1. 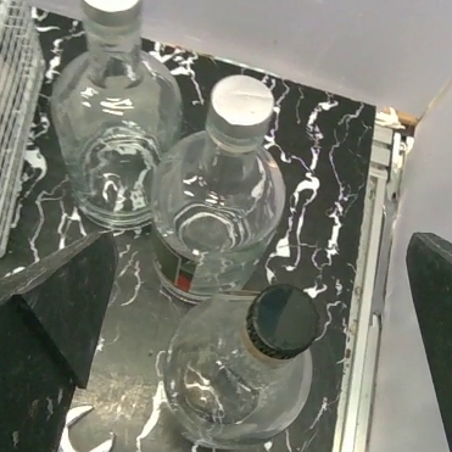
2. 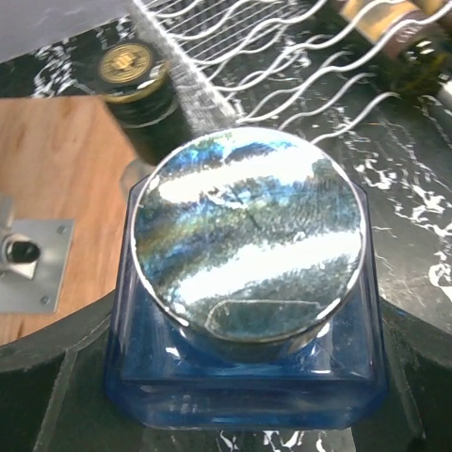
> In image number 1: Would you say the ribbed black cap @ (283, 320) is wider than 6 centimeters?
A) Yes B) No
B
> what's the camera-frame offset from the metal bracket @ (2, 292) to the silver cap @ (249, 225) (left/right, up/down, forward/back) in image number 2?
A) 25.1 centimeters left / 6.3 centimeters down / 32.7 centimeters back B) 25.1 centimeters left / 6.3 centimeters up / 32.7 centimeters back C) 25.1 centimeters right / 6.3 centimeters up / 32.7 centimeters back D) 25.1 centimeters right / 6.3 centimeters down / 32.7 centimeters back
C
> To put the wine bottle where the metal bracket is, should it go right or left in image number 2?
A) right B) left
B
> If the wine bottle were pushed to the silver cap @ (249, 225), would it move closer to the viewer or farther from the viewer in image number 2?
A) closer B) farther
A
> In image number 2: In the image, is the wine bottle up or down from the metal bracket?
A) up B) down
A
